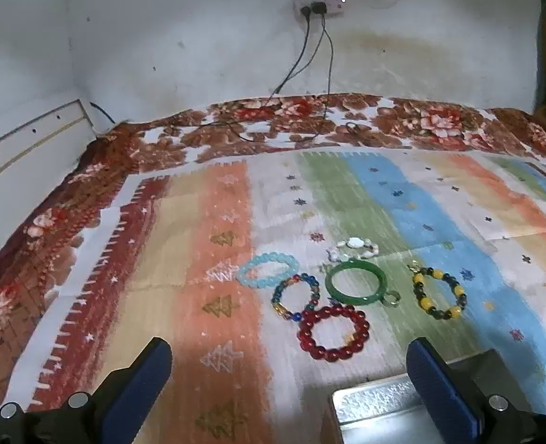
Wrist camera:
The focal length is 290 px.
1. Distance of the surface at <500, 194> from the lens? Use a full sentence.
From the lens, the surface at <500, 194> is about 51.9 cm away.
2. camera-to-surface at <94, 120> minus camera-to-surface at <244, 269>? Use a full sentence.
Relative to the surface at <244, 269>, the surface at <94, 120> is further back by 62.9 cm.
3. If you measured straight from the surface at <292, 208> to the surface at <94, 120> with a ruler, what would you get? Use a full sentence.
A string stretched from the surface at <292, 208> to the surface at <94, 120> would measure 102.0 cm.
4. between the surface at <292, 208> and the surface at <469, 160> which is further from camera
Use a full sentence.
Checking the surface at <292, 208> against the surface at <469, 160>, the farther from the camera turns out to be the surface at <469, 160>.
